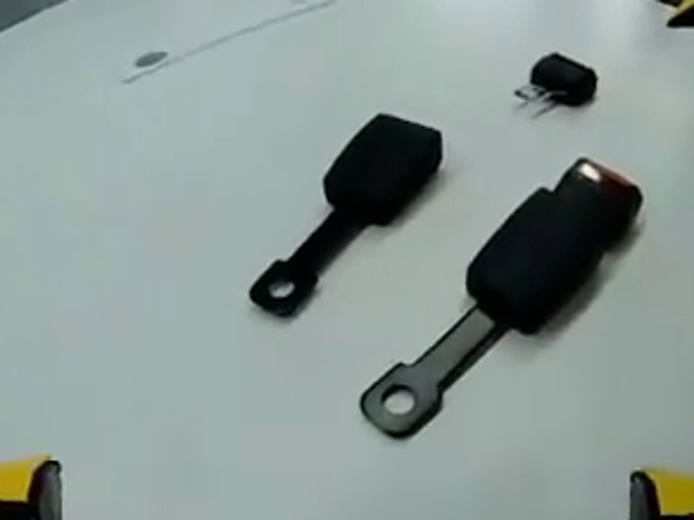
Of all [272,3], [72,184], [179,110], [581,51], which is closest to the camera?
[72,184]

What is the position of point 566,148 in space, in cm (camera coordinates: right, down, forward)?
(16.1, -8.0, 33.7)

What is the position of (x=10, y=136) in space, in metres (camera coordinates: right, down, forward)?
(-0.329, -0.116, 0.404)

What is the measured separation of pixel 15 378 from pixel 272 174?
208 millimetres

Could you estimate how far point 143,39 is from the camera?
0.53m

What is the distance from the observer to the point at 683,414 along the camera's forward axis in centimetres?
19.7

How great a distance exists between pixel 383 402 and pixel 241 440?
65 millimetres

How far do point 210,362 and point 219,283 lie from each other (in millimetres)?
50

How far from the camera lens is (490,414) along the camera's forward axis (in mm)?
211

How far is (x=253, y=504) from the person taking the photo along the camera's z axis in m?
0.19

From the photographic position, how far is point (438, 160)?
308mm

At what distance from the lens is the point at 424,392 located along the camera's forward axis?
21.6 centimetres

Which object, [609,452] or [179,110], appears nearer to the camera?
[609,452]

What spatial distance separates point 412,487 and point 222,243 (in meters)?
0.17

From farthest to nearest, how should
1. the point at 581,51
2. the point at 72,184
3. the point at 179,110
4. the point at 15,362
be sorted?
the point at 581,51
the point at 179,110
the point at 72,184
the point at 15,362

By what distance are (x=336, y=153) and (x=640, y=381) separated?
24.0 centimetres

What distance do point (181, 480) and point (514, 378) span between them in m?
0.16

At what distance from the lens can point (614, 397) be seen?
0.21 metres

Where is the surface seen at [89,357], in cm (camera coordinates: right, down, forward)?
(-13.5, 5.3, 23.9)

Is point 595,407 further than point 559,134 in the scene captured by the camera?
No

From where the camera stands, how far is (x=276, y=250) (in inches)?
11.19

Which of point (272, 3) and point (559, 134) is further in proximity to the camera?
point (272, 3)

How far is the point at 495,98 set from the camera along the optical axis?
38.7cm
